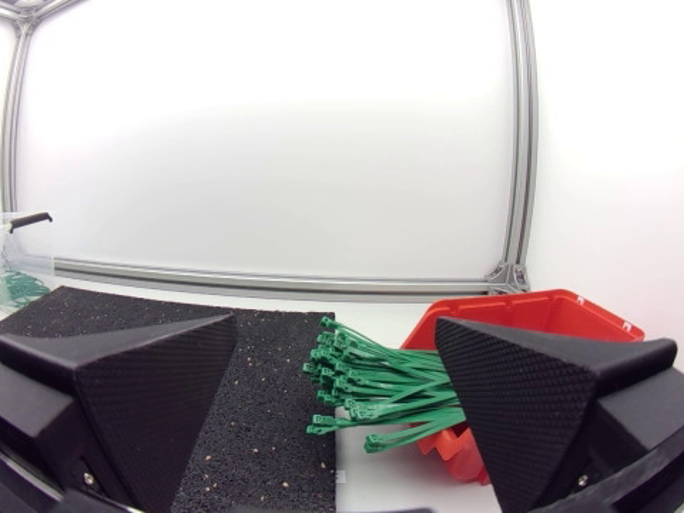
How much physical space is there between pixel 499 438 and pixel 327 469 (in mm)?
218

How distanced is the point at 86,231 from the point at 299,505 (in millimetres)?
769

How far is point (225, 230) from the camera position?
620 mm

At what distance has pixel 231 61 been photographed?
52.7cm

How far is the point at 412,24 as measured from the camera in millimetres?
512

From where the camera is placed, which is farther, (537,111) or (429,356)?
(537,111)

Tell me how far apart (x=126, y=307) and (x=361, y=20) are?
0.693 metres

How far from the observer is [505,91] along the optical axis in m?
0.550

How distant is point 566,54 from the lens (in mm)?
388

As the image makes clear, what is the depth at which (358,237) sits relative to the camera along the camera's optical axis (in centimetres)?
62.9

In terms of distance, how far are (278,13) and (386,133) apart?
1.095 ft

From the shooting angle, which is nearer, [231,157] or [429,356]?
[429,356]

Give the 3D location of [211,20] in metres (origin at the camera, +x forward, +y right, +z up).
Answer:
(0.497, -0.270, 0.483)

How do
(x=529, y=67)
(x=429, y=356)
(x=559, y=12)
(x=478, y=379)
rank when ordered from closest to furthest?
(x=478, y=379), (x=429, y=356), (x=559, y=12), (x=529, y=67)

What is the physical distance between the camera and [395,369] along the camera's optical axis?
25.9 cm

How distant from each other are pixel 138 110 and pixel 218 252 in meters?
0.365

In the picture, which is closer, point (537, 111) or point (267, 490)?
point (267, 490)

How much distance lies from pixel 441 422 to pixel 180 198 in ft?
2.002

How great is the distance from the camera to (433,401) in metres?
0.227

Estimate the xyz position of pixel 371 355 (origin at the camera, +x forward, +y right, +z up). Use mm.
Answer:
(264, 25, -84)

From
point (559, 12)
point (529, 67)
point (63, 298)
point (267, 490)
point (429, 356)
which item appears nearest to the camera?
point (267, 490)

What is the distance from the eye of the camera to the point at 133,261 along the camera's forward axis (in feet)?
2.081

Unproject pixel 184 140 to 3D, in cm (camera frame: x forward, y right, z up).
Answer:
(56.8, -31.8, 23.1)
